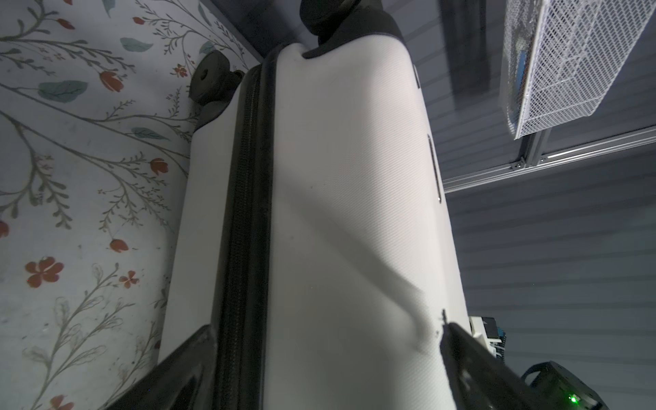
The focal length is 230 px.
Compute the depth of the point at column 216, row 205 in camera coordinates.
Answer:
17.0 cm
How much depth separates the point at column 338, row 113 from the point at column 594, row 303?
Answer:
45.8 cm
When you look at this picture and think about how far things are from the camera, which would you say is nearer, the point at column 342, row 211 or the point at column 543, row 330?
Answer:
The point at column 342, row 211
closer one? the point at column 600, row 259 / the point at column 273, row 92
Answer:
The point at column 273, row 92
